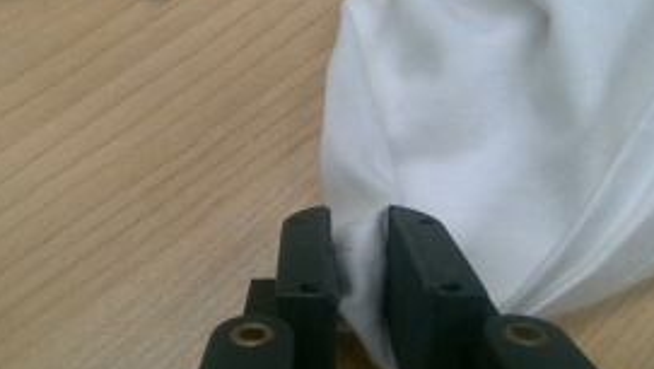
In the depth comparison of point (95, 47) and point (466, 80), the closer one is point (466, 80).
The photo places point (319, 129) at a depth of 13.2 cm.
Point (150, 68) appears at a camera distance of 15.1 cm.
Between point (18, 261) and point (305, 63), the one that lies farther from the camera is point (305, 63).
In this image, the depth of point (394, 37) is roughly 13.7 cm.
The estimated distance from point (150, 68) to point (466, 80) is 8.7 cm.
